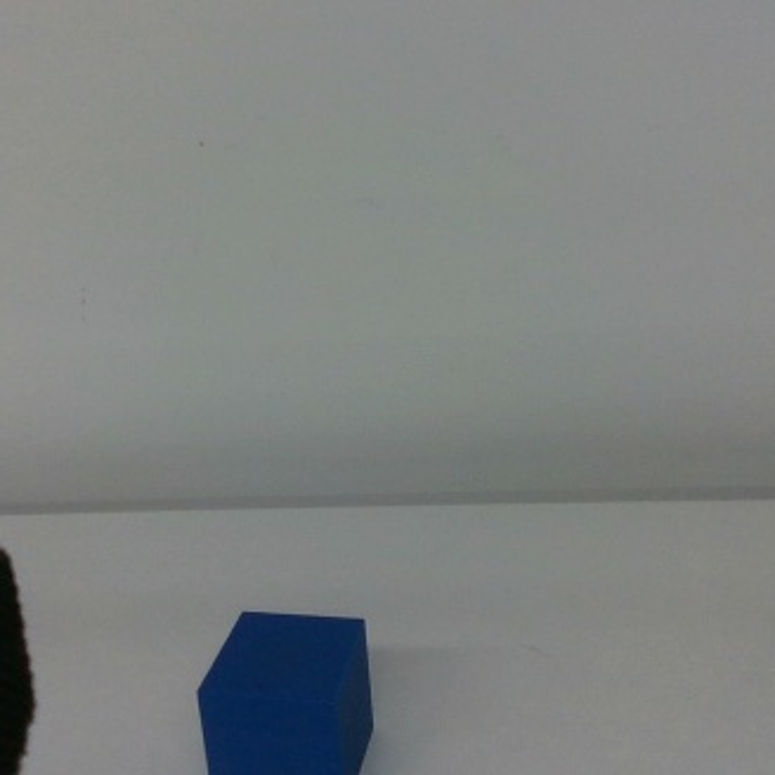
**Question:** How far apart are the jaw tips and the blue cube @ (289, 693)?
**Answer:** 10.6 inches

